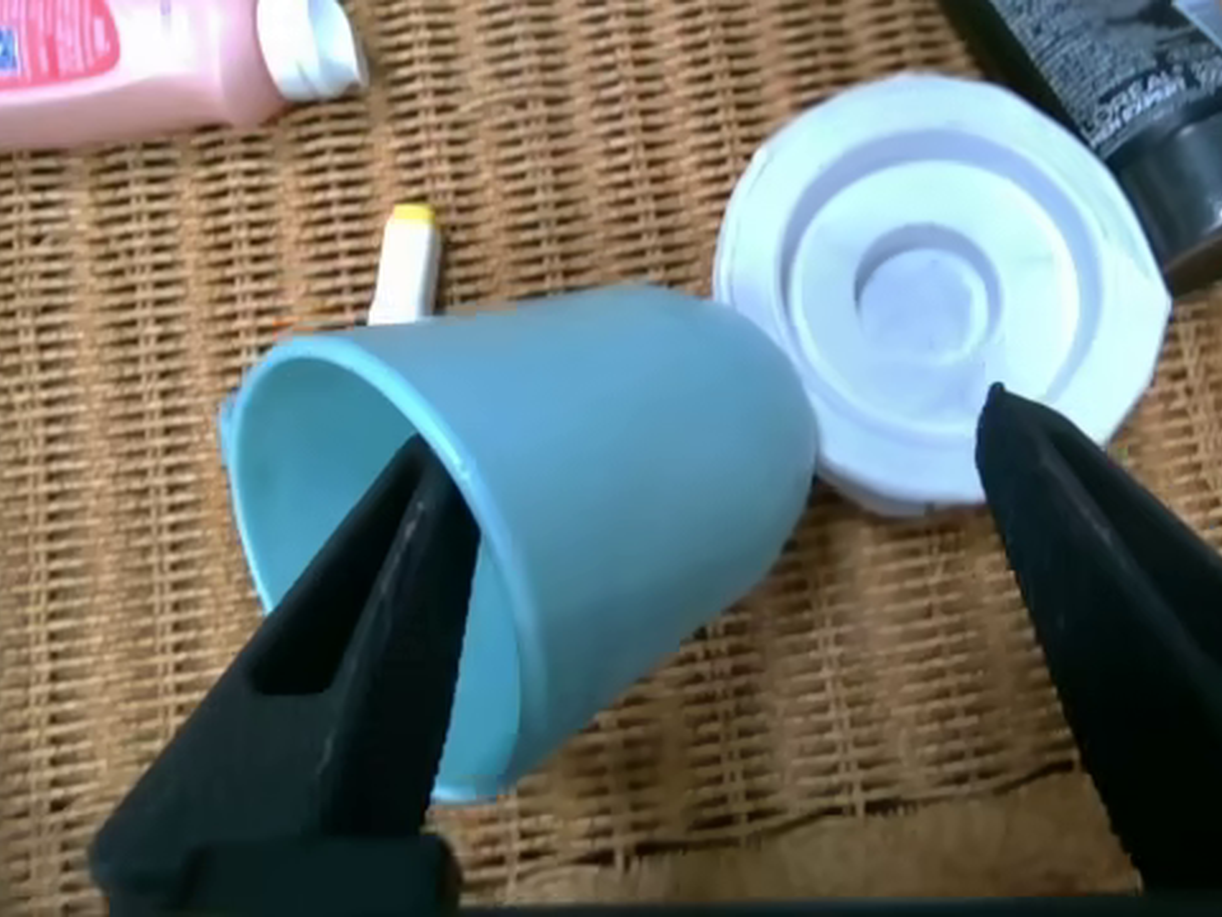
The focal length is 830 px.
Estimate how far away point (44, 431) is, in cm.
22.2
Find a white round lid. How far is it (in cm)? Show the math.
Location: (314, 62)
Endpoints: (263, 50), (360, 50)
Span in the image = 360 - 263 = 97 px
Actual span ≈ 2.4 cm
Distance = focal length * actual span / span in the image = 830 * 2.4 / 97 = 20.5 cm
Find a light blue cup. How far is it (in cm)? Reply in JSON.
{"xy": [604, 403], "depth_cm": 11.9}
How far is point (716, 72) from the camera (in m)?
0.24
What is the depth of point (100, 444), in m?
0.22
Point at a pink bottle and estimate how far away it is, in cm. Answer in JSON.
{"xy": [21, 75], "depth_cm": 20.5}
